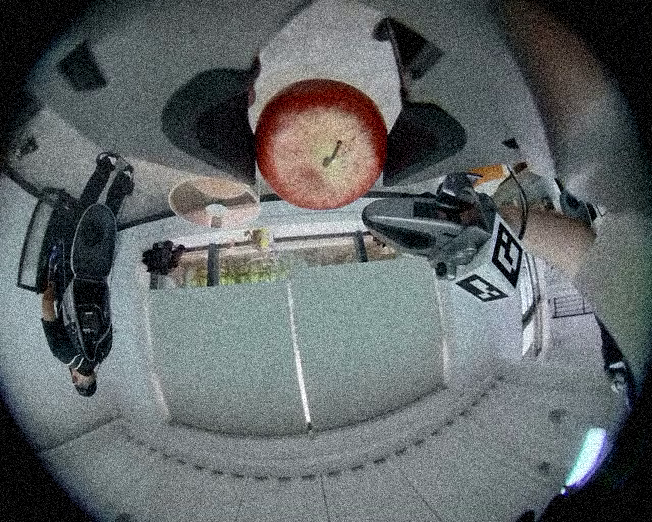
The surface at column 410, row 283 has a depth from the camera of 1.75 m.
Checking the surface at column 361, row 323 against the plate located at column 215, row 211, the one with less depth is the plate located at column 215, row 211.
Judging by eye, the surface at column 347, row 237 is 1.89 m from the camera.
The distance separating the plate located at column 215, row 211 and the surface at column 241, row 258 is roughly 0.89 m.
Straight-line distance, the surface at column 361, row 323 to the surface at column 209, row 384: 1.83 m.
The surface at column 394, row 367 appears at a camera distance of 1.48 m.
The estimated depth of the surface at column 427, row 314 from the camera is 1.68 m.
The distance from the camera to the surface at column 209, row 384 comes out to 1.17 m.
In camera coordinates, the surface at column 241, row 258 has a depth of 1.74 m.
